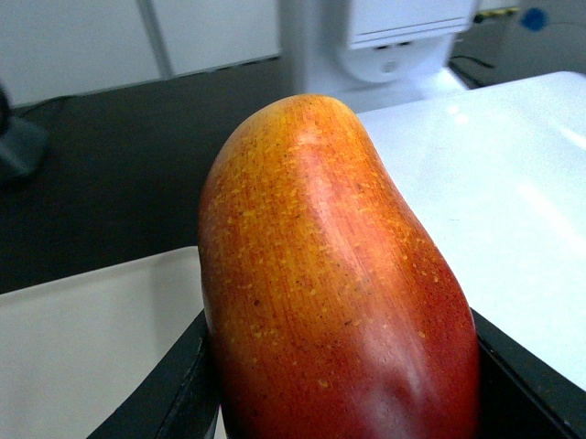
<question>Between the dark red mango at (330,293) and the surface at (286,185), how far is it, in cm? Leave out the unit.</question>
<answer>2.3</answer>
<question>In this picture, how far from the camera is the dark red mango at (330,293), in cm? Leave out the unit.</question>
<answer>6.6</answer>
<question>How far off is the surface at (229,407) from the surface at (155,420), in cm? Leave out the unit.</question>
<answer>1.6</answer>
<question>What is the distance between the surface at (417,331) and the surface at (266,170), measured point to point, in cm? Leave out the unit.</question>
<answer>4.3</answer>
